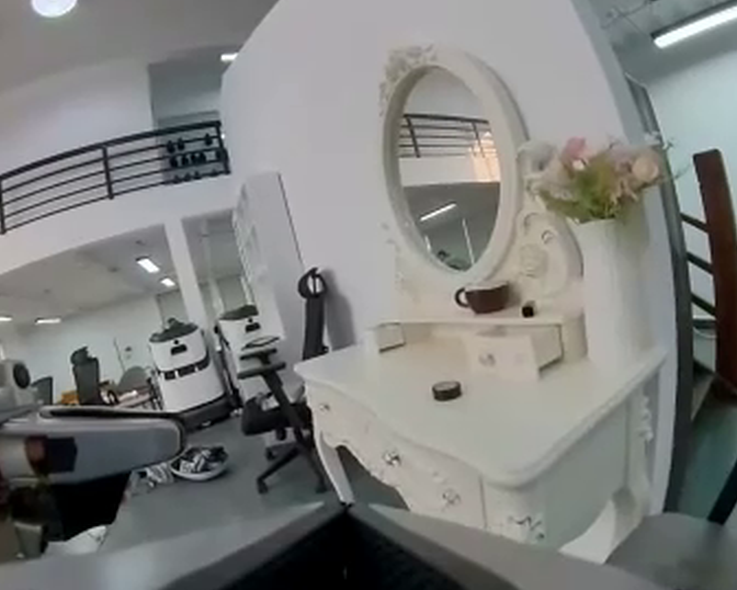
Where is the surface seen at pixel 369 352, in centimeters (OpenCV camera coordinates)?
(0.4, 17.8, 102.6)

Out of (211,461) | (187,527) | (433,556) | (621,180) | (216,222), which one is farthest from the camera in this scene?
(216,222)

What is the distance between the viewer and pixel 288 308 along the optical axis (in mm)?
2142

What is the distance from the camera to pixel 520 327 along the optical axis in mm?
619

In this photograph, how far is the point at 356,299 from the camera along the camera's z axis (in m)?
1.58

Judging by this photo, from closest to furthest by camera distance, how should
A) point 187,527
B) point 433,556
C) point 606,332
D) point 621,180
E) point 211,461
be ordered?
1. point 433,556
2. point 621,180
3. point 606,332
4. point 187,527
5. point 211,461

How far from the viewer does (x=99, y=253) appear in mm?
3379

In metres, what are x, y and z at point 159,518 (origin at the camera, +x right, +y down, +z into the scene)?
(-1.243, 1.293, 1.461)

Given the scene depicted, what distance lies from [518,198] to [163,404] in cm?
333.9

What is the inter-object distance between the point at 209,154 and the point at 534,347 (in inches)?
175.10

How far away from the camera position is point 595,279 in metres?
0.50

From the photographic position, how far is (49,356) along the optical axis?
3.84 m

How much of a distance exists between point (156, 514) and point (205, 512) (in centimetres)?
36.8

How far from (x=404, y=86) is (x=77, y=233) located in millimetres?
3911

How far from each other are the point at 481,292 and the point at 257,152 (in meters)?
2.42

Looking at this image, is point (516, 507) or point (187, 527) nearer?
point (516, 507)

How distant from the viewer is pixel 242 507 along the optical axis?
150.7cm

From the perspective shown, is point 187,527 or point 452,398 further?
point 187,527

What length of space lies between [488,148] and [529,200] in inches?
8.25

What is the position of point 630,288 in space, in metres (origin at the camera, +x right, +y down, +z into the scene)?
(0.430, -0.023, 0.472)

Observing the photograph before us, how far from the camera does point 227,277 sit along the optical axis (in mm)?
4007

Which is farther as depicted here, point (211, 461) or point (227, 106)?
point (227, 106)

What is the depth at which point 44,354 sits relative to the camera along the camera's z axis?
150.22 inches
